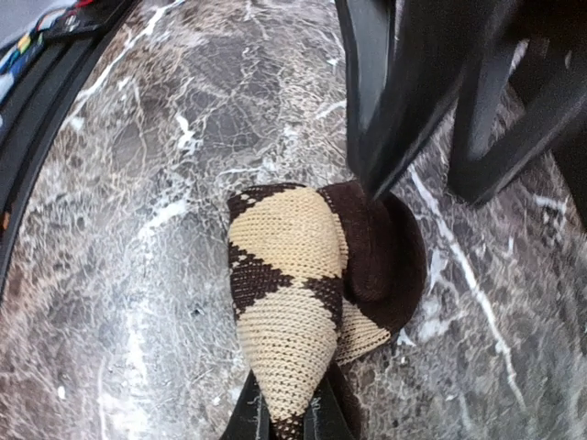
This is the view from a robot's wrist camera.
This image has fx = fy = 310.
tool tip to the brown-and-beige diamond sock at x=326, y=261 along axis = 12 mm
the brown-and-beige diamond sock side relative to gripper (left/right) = Right
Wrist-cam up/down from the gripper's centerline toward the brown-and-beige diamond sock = Up
